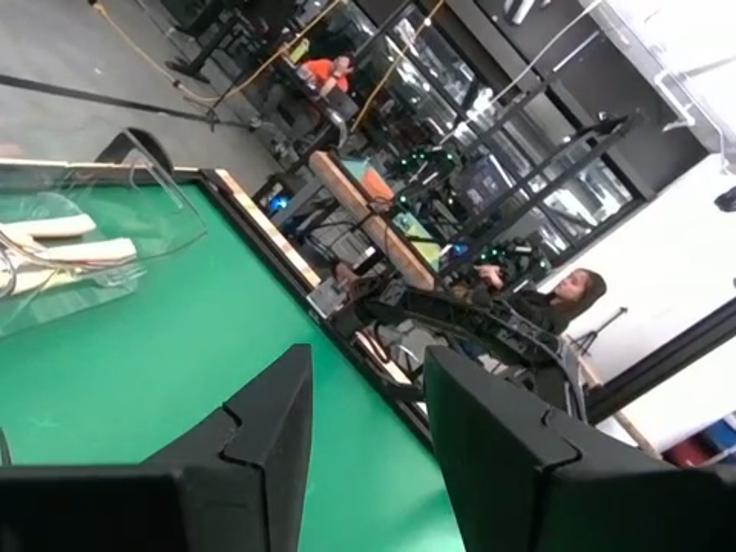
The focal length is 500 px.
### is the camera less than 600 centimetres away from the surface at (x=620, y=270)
yes

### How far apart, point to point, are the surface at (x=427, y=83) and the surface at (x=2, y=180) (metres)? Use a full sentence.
The 3D distance between the surface at (x=427, y=83) and the surface at (x=2, y=180) comes to 4.484 metres.

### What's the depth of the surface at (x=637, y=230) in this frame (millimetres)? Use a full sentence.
The z-distance from the camera to the surface at (x=637, y=230) is 4458 millimetres.

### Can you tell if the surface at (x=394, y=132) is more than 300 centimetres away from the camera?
yes

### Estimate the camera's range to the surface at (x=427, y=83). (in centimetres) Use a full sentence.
Seen from the camera, the surface at (x=427, y=83) lies at a depth of 453.6 centimetres.

